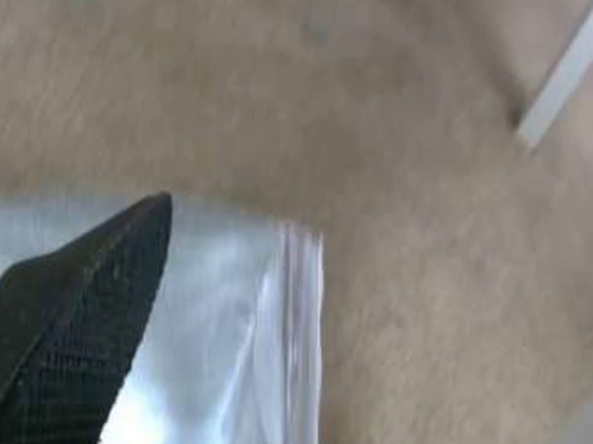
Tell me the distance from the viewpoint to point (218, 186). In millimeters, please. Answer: ~554 mm
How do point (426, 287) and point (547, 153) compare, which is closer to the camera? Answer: point (426, 287)
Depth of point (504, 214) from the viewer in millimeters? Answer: ~654 mm
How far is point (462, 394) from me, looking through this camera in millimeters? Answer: ~515 mm
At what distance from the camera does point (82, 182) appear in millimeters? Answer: ~510 mm
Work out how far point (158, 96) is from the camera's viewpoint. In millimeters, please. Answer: ~586 mm
